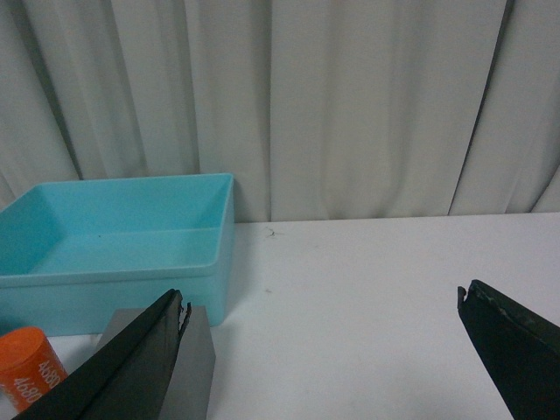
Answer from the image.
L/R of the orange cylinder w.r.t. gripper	Left
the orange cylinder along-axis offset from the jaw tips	12 cm
